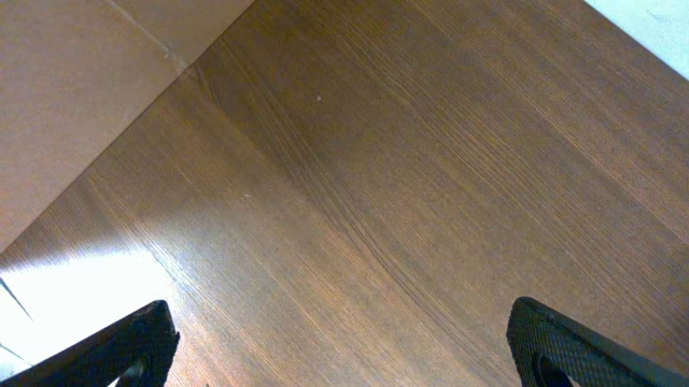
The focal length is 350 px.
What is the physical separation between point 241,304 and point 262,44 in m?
0.347

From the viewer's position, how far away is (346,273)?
431 millimetres

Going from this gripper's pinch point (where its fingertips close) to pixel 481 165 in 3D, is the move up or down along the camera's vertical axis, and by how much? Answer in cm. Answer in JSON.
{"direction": "up", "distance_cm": 7.0}

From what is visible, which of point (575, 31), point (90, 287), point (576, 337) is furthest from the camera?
point (90, 287)

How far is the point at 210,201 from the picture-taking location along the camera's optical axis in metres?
0.459

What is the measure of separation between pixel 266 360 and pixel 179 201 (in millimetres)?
234

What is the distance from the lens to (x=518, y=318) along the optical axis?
92 mm

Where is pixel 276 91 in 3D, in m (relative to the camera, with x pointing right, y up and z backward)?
(-0.093, 0.137, -0.467)

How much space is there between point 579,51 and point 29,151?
676mm

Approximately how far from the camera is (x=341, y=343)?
16.65 inches

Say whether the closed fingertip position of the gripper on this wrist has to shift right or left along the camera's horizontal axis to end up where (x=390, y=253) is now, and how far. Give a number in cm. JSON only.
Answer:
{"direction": "right", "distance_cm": 5.6}

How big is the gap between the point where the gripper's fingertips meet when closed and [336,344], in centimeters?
36.1

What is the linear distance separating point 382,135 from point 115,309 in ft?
1.373

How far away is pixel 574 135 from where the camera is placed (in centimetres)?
42.3

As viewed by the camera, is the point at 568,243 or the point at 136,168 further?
the point at 136,168

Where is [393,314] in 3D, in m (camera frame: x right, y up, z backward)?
(0.058, -0.145, -0.420)

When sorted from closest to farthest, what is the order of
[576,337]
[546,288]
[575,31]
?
[576,337] → [546,288] → [575,31]

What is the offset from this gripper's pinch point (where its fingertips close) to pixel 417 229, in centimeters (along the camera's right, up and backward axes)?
(8.9, -0.9, -33.3)

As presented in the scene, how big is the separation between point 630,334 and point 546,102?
0.938ft

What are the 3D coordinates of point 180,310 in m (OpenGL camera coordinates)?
(-0.213, -0.150, -0.448)

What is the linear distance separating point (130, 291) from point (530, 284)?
504 millimetres

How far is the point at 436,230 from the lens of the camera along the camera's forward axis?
42.6 cm

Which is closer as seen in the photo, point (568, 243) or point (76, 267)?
point (568, 243)

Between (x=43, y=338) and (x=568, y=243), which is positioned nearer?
(x=568, y=243)

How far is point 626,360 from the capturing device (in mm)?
61

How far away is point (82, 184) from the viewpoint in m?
0.482

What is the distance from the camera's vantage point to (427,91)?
447mm
